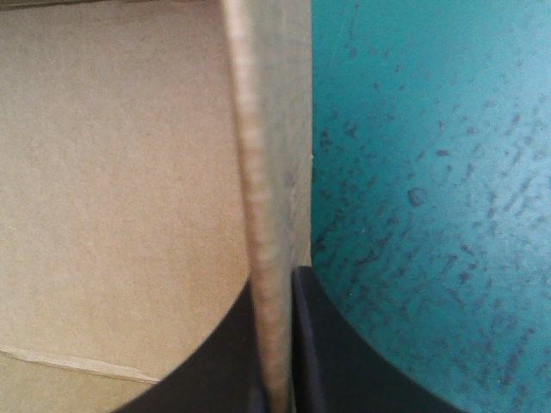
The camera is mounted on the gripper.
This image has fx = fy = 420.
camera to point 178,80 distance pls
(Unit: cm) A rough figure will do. Around 16 cm.
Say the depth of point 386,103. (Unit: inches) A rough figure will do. Its depth is about 9 in.
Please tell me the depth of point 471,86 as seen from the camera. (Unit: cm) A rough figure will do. It's about 21 cm away.
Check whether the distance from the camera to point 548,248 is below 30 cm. yes
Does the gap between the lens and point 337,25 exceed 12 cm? yes
